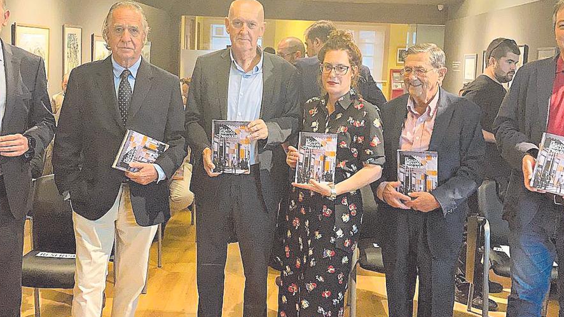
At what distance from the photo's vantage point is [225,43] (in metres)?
12.7

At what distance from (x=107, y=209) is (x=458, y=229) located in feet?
5.59

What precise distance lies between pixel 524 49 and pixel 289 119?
6630 mm

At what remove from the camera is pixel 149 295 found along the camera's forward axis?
4.57 meters

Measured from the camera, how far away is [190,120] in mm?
3292

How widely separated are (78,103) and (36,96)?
0.20 meters

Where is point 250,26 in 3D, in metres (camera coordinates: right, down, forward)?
(-0.15, -0.65, 3.11)

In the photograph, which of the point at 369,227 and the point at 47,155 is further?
the point at 47,155

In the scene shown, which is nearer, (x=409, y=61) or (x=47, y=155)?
(x=409, y=61)

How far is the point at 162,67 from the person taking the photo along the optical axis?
12113 mm

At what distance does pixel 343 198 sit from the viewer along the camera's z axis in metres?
3.09

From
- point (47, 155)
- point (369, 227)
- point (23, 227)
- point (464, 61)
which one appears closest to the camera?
point (23, 227)

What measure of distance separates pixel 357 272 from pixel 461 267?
102cm

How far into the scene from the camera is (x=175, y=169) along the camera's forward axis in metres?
3.07

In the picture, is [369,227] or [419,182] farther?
[369,227]

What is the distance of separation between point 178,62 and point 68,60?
4708mm

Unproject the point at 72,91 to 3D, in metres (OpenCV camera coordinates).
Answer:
(-0.99, -0.32, 2.95)

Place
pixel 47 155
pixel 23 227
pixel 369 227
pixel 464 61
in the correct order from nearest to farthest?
pixel 23 227 < pixel 369 227 < pixel 47 155 < pixel 464 61

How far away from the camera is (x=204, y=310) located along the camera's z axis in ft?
10.9

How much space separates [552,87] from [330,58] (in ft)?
3.39

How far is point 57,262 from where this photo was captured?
3414 millimetres

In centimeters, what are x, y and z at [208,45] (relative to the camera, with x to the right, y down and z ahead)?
(-150, -232, 1292)

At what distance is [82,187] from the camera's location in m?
2.91
